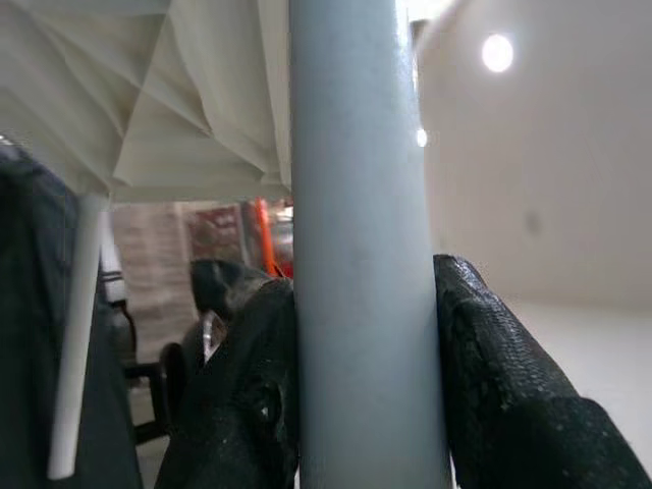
Give me the direct distance from the leg at (357, 256) to the point at (51, 435). Give it in mm. 584 mm
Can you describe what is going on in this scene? A pale pole stands upright in the middle of the view, between two black gripper fingers. A creased off-white surface is at the upper left, with a thinner white rod and dark material below it. The background is a blurry indoor space with bright lights at the upper right.
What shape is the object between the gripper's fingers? A long, straight cylinder
For the point at (41, 237) and the point at (393, 156), whose distance to the camera is larger? The point at (41, 237)
Is the separation between the leg at (357, 256) and the camera under 100 mm? Yes
What's the distance from my viewpoint to the point at (359, 118)? Give it in mm. 78 mm
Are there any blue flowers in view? No, none are visible.
